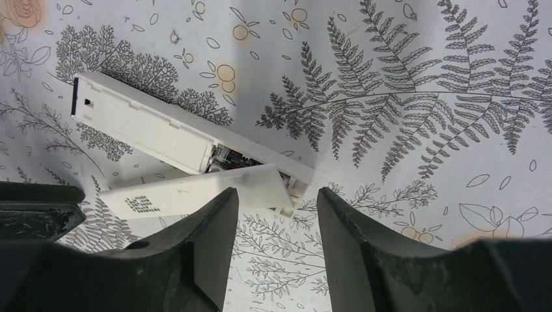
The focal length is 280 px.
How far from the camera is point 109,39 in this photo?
0.572 feet

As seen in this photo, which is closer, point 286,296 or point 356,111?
point 356,111

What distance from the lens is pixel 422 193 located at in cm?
16.6

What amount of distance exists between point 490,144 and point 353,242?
0.121 m

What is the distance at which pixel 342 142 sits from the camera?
0.544 ft

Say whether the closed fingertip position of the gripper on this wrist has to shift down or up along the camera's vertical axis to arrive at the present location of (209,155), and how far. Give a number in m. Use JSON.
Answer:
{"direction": "up", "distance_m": 0.020}

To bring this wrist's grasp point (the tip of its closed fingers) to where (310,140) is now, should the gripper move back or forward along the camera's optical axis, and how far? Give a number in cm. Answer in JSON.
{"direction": "forward", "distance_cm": 2.0}

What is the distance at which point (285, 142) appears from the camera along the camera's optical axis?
0.568 ft

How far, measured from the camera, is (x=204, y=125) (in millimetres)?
169

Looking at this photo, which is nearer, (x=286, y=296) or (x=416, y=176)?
(x=416, y=176)

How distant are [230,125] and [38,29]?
14.2 centimetres

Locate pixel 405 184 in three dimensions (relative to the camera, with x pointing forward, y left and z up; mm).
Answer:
(166, -75, -15)

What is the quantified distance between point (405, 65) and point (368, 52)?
0.80 inches

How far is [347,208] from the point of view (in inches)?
4.32

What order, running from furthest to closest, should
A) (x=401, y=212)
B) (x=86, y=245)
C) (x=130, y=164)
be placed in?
(x=86, y=245) → (x=130, y=164) → (x=401, y=212)

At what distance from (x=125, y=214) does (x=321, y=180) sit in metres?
0.148

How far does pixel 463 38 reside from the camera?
13.6 cm

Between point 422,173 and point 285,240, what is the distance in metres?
0.099

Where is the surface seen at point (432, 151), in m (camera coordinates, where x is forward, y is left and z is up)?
(0.157, -0.086, 0.004)

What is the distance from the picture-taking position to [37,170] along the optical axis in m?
0.226

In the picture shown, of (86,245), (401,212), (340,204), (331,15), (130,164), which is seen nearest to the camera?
(340,204)

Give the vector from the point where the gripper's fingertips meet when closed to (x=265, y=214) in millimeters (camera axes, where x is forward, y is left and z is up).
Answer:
(45, 8, -20)

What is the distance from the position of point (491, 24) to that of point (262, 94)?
0.119m

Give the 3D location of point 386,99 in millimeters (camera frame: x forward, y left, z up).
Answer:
(153, -59, 32)

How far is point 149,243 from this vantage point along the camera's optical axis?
7.7 centimetres

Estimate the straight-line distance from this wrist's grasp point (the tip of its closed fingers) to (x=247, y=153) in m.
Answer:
0.029

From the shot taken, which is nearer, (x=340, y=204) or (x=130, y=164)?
(x=340, y=204)
